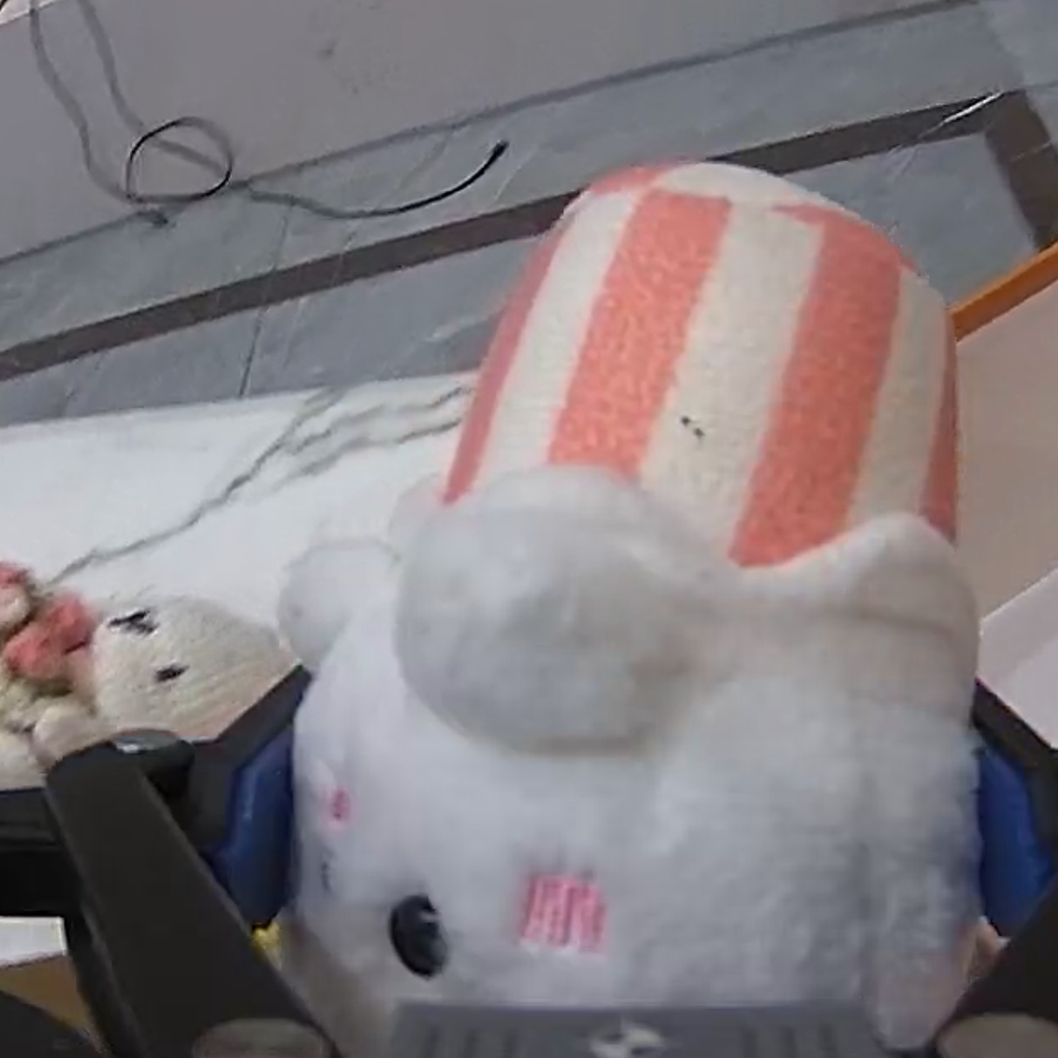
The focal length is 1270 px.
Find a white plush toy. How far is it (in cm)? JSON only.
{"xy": [635, 728], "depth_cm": 9.1}
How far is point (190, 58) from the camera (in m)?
1.31
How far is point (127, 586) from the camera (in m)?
0.43
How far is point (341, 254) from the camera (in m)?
1.28
